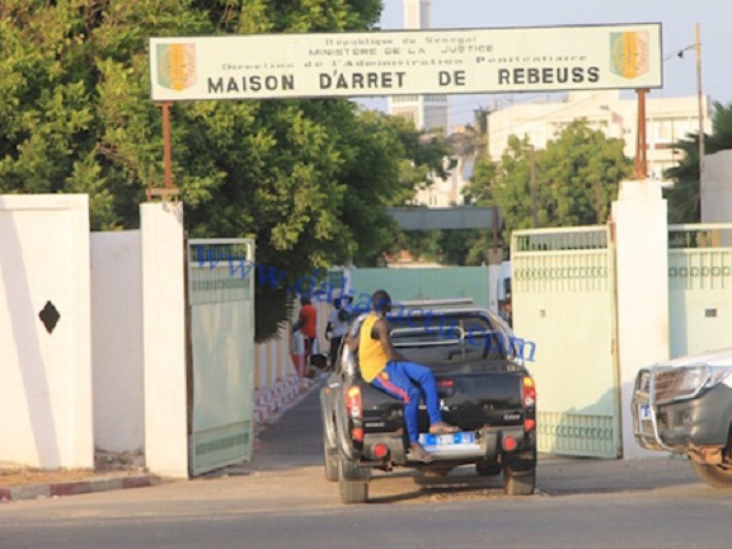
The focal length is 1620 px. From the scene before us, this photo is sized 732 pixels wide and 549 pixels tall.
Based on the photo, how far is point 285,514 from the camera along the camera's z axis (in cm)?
1288

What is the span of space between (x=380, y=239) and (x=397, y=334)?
36.5 ft

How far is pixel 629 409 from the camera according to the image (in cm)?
1802

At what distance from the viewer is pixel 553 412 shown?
62.7 feet

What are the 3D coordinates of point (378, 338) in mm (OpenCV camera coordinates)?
(105, 561, 14188)

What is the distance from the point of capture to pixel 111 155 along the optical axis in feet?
75.3

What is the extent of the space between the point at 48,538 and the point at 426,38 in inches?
316

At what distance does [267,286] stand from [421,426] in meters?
12.6

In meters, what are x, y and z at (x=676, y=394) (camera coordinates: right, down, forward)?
(2.71, 1.05, 14.16)

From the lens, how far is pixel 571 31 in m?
17.7

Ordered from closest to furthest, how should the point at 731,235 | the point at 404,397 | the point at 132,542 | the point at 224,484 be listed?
the point at 132,542
the point at 404,397
the point at 224,484
the point at 731,235

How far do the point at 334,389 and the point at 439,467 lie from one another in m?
1.73

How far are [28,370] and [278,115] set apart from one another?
8.14 meters

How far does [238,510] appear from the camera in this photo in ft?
45.3

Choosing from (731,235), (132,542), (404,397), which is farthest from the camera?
(731,235)

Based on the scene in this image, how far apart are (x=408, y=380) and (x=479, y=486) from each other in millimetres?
2406

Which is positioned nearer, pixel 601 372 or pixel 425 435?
pixel 425 435

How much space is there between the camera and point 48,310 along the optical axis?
664 inches

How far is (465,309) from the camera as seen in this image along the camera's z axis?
50.5 feet

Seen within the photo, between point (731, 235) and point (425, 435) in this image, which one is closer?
point (425, 435)

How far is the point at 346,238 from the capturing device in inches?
997

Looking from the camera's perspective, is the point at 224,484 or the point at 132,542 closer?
the point at 132,542

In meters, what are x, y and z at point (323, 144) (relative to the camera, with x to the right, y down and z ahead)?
(-0.63, -1.94, 24.12)
